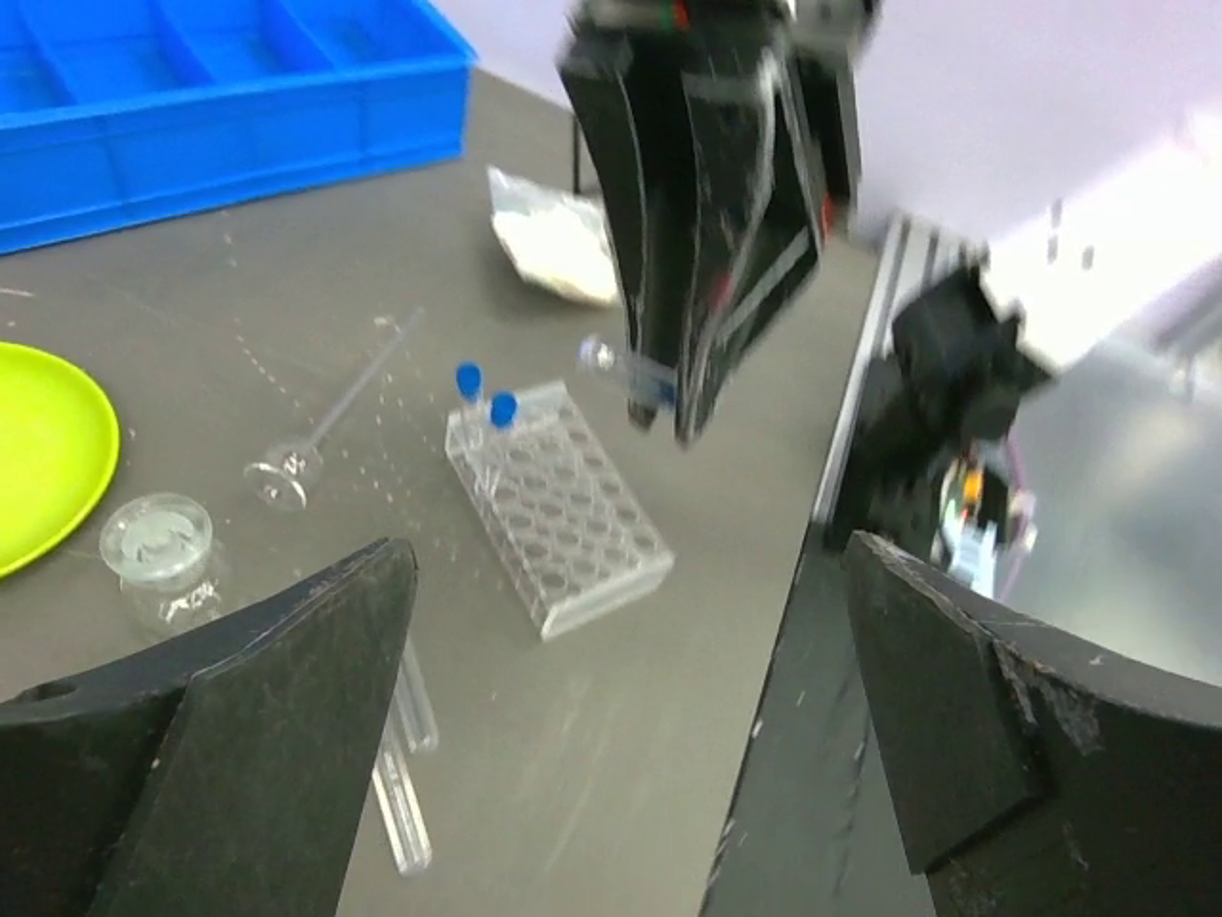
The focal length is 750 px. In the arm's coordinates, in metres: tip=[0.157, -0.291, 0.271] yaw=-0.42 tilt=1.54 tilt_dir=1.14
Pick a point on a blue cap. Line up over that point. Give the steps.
Blue cap: pixel (503, 411)
Spot straight below the gripper: (493, 829)
Gap right in the image ≈ -0.024 m
Gap up in the image ≈ 0.169 m
Image right, in the arm's axes = (cos(yaw), sin(yaw)) = (cos(-0.42), sin(-0.42)) = (0.913, -0.408)
Image up, in the arm's axes = (-sin(yaw), cos(yaw)) = (0.408, 0.913)
Move = gap right × image right + gap up × image up = -0.024 × (0.913, -0.408) + 0.169 × (0.408, 0.913) = (0.047, 0.164) m
New position = tip + move = (0.157, -0.291) + (0.047, 0.164) = (0.204, -0.127) m
Length of the move = √(0.047² + 0.164²) = 0.171 m
Lined up before the move (within 0.02 m)? 0.171 ≥ 0.02, so no
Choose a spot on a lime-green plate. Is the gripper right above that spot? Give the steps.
Lime-green plate: pixel (62, 438)
Spot straight below the gripper: (493, 829)
Gap right in the image ≈ -0.247 m
Gap up in the image ≈ 0.168 m
Image right, in the arm's axes = (cos(yaw), sin(yaw)) = (cos(-0.42), sin(-0.42)) = (0.913, -0.408)
Image up, in the arm's axes = (-sin(yaw), cos(yaw)) = (0.408, 0.913)
Move = gap right × image right + gap up × image up = -0.247 × (0.913, -0.408) + 0.168 × (0.408, 0.913) = (-0.157, 0.254) m
New position = tip + move = (0.157, -0.291) + (-0.157, 0.254) = (0.000, -0.037) m
Length of the move = √((-0.157)² + 0.254²) = 0.299 m
Lined up (within 0.02 m)? 0.299 ≥ 0.02, so no
